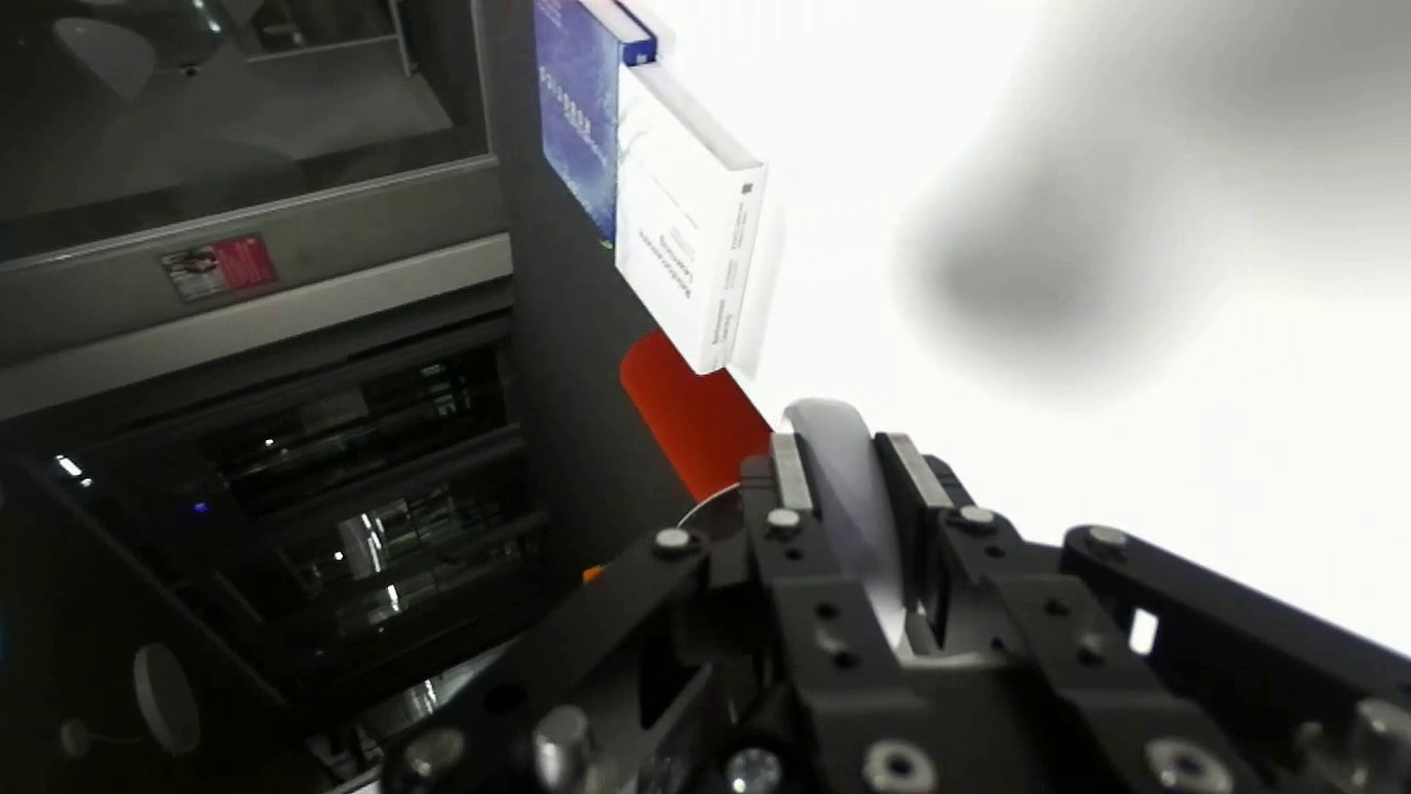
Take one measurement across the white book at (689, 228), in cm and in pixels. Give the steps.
Physical span ≈ 24.9 cm
Edge pixels: (687, 362), (692, 97)
Apparent span = √((692 − 687)² + (362 − 97)²) = 265 px
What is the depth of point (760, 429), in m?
0.871
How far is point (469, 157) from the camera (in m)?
3.832
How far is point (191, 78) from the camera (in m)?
3.549
